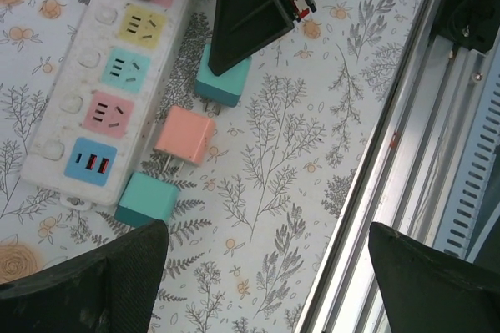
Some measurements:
left or right to line up w/ the aluminium rail seen at x=393, y=202?
Right.
If the gripper were to line up with the pink plug seen at x=184, y=136, would it shift left or right?
Left.
What distance along the pointing axis separates the jaws from the aluminium rail seen at x=393, y=202?
12.3 centimetres.
Is the teal plug seen at x=221, y=79 sitting left or right of the fingertips?
Left.
